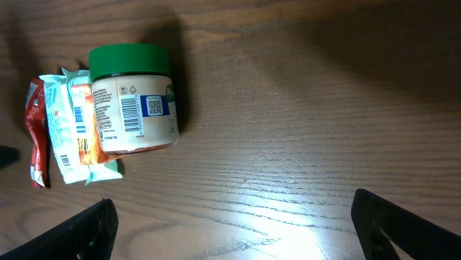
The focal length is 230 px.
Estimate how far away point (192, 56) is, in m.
0.22
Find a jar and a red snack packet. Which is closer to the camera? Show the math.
Jar: pixel (132, 87), depth ≈ 18.0 cm
Red snack packet: pixel (36, 108), depth ≈ 28.9 cm
Compare the depths: 18.0 < 28.9
Closer to the camera: jar
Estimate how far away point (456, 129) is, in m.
0.16
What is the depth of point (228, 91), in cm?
21.1
